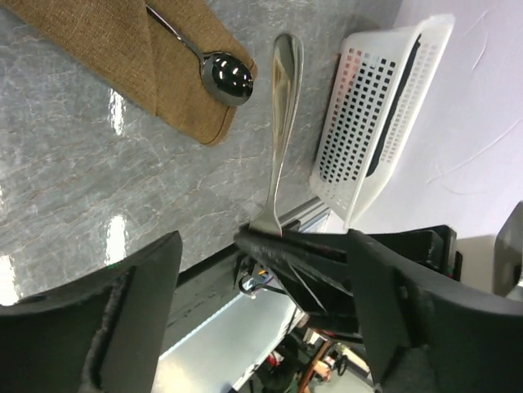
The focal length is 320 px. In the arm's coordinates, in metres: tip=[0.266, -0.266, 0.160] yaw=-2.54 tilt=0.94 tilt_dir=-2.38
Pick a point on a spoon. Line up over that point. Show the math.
Spoon: at (227, 81)
Spot straight below the gripper: (84, 135)
Error right in the image: about 0.110 m
Error up in the image: about 0.007 m
Image right, in the arm's axes = (cos(yaw), sin(yaw)) = (cos(-2.54), sin(-2.54)) = (-0.824, -0.566)
Image up, in the arm's axes = (-sin(yaw), cos(yaw)) = (0.566, -0.824)
Move = error right * image right + error up * image up = 0.110 * (-0.824, -0.566) + 0.007 * (0.566, -0.824) = (-0.087, -0.068) m
Target = tip + move = (0.266, -0.266) + (-0.087, -0.068) = (0.179, -0.334) m
Length of the move = sqrt((-0.087)^2 + (-0.068)^2) = 0.110 m
Already lined up (within 0.02 m)? 0.110 >= 0.02, so no
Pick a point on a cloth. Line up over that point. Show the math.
Cloth: at (113, 36)
Spot straight below the gripper: (84, 135)
Error right in the image: about 0.027 m
Error up in the image: about 0.060 m
Image right, in the arm's axes = (cos(yaw), sin(yaw)) = (cos(-2.54), sin(-2.54)) = (-0.824, -0.566)
Image up, in the arm's axes = (-sin(yaw), cos(yaw)) = (0.566, -0.824)
Move = error right * image right + error up * image up = 0.027 * (-0.824, -0.566) + 0.060 * (0.566, -0.824) = (0.012, -0.065) m
Target = tip + move = (0.266, -0.266) + (0.012, -0.065) = (0.278, -0.331) m
Length of the move = sqrt(0.012^2 + (-0.065)^2) = 0.066 m
Already lined up (within 0.02 m)? 0.066 >= 0.02, so no
